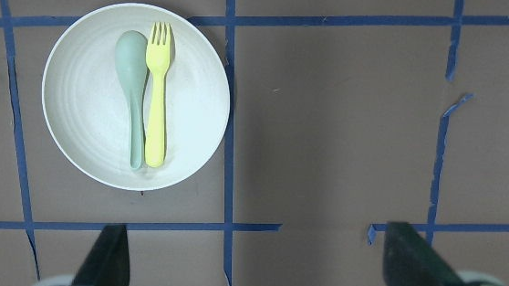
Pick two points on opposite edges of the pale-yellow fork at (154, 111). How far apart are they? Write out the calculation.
Actual span ≈ 15.5 cm
Endpoints: (150, 166), (162, 22)
Span in the image = √((162 − 150)² + (166 − 22)²) = 144 px
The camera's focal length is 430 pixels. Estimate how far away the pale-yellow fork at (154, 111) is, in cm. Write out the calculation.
Depth = focal length × actual span / span in the image = 430 × 15.5 / 144 = 46.3 cm
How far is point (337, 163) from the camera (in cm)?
48.6
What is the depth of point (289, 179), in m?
0.492
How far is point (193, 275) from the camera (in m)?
0.521
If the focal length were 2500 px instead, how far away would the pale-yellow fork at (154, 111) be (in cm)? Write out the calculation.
Depth = focal length × actual span / span in the image = 2500 × 15.5 / 144 = 269.1 cm
